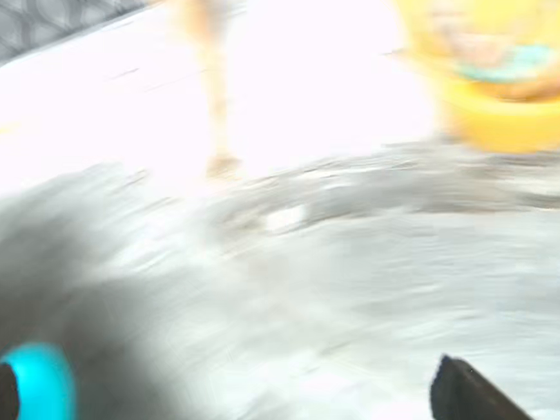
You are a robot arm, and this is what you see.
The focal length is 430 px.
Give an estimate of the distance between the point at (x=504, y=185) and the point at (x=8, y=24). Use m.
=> About 0.603 m
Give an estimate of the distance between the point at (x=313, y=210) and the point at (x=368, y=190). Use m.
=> About 0.042 m
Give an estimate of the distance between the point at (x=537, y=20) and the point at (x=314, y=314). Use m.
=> About 0.271 m
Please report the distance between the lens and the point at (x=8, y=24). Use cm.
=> About 52.7 cm
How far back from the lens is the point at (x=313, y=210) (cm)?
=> About 32.6 cm
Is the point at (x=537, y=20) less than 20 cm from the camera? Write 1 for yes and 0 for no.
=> 0
